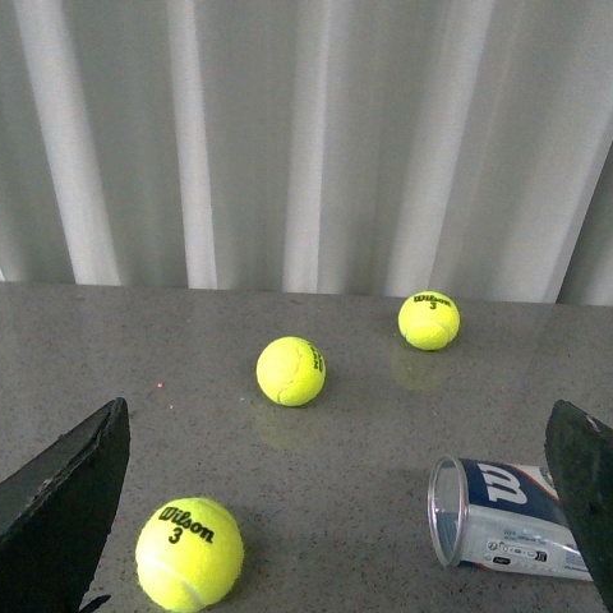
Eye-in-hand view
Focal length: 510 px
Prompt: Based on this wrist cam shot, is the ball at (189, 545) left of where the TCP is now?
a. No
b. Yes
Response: b.

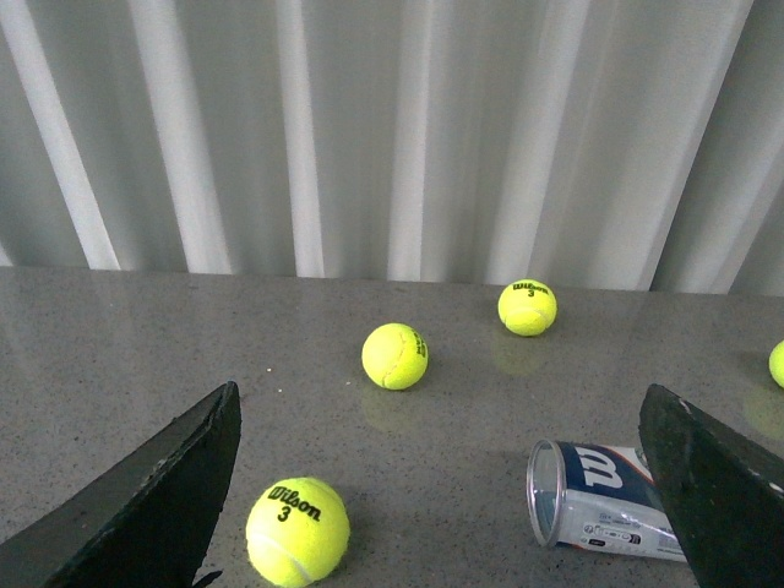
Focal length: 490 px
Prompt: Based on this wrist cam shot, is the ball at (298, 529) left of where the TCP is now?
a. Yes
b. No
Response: a.

